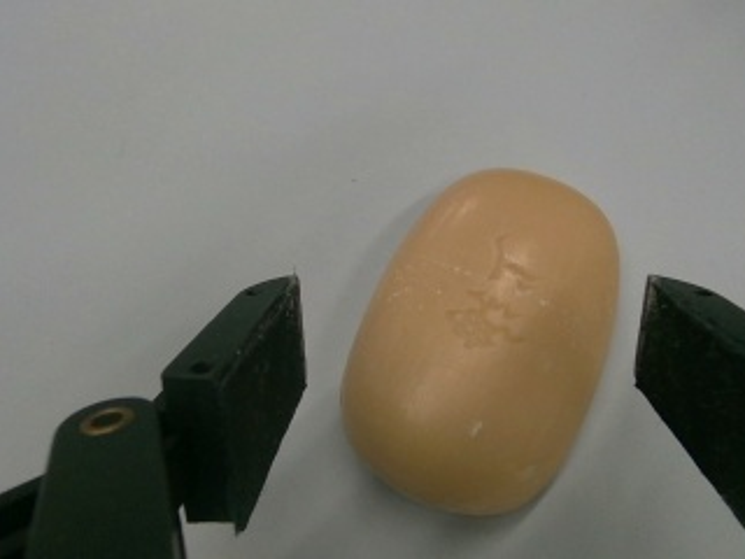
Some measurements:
**Question:** From where this photo was taken, how far away is the peach-coloured oval soap bar located at (473, 373)? In cm, please. Return JSON.
**Answer:** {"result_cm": 11.1}

**Question:** The peach-coloured oval soap bar located at (473, 373): how wide? In cm, please. Return JSON.
**Answer:** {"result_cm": 5.6}

**Question:** Length of the peach-coloured oval soap bar located at (473, 373)? In cm, please. Return JSON.
**Answer:** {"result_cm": 8.8}

